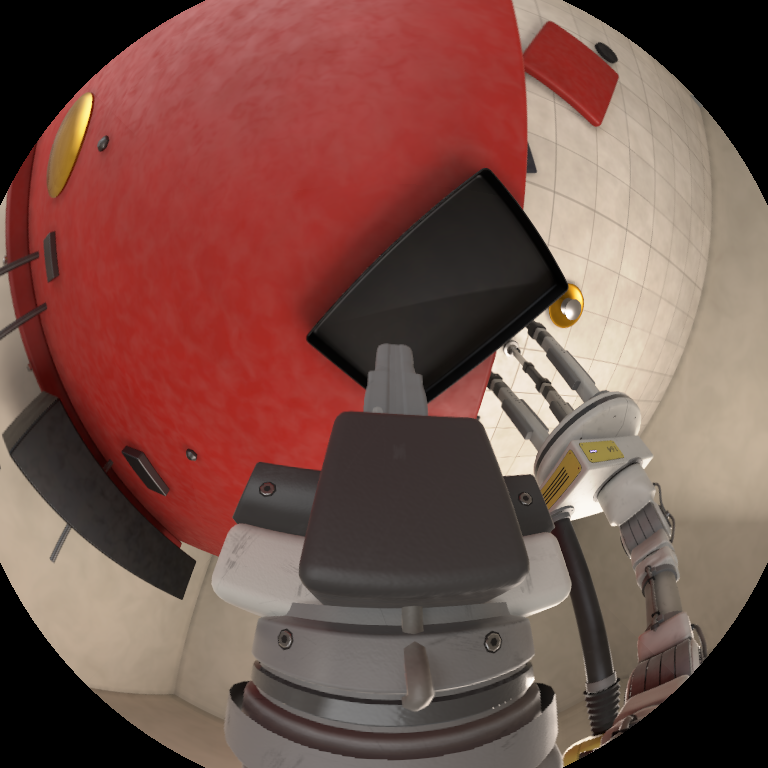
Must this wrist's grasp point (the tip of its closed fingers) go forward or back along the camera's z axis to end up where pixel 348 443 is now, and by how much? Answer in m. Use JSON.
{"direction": "back", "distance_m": 0.125}

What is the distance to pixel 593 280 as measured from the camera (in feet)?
3.395

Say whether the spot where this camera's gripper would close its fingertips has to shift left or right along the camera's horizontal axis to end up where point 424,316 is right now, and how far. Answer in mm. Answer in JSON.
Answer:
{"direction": "right", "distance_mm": 55}

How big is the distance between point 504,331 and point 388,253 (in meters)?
0.217

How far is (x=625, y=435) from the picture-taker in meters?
0.410

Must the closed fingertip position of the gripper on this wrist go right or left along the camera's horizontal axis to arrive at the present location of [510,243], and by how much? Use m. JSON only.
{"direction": "right", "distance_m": 0.180}

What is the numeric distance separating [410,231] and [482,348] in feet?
0.705

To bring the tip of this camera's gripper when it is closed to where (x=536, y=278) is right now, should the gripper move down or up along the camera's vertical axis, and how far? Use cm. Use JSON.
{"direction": "up", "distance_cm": 14.8}

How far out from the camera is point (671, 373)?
129.9cm

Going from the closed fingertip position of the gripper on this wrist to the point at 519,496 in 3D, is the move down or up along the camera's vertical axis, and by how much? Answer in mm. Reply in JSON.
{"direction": "down", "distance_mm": 49}

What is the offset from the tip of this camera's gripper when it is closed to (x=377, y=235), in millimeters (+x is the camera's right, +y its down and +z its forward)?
(-16, -188, 147)

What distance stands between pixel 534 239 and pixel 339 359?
0.359m

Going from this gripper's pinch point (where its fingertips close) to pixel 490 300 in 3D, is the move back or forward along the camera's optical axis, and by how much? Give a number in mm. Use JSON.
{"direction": "forward", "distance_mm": 187}

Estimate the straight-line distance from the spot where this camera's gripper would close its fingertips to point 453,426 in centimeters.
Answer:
12.2

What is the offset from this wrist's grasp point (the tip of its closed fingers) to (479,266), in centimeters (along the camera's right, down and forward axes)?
(13.3, -15.3, 16.1)

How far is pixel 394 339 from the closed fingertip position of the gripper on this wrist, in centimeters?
23.5

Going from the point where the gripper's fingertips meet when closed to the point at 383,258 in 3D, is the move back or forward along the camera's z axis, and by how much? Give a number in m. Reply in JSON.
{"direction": "forward", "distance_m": 0.162}

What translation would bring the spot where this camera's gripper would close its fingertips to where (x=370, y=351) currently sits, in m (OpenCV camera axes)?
(-0.028, -0.034, 0.241)

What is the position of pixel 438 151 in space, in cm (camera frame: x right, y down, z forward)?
(7.5, -31.9, 24.1)

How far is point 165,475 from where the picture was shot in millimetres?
702
